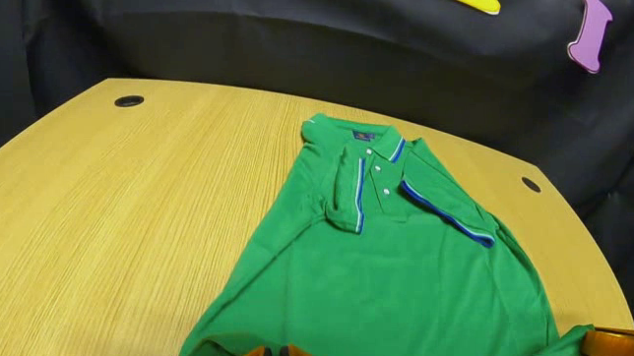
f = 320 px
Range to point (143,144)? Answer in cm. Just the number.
36.6
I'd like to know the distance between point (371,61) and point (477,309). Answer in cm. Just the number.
50.4
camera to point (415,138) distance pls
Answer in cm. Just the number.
57.3
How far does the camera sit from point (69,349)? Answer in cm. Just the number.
13.6
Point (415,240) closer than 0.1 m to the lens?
no
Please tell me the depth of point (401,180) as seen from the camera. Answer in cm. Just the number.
38.7
